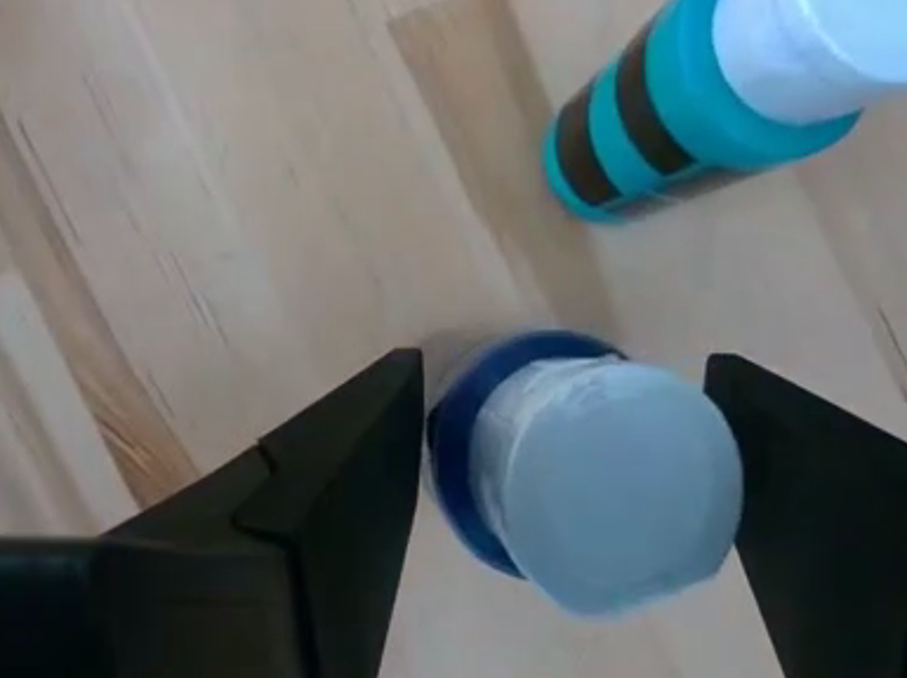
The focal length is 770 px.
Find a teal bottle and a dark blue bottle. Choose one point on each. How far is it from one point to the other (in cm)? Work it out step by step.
Teal bottle: at (729, 62), depth ≈ 10.8 cm
Dark blue bottle: at (590, 486), depth ≈ 8.3 cm
Gap in the image plane ≈ 5.8 cm
Depth gap = 10.8 − 8.3 = 2.5 cm
Straight-line distance = √(gap in the image plane² + depth gap²) = √(5.8² + 2.5²) = 6.3 cm
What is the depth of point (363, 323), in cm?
17.5
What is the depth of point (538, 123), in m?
0.190
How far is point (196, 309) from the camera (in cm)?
16.7
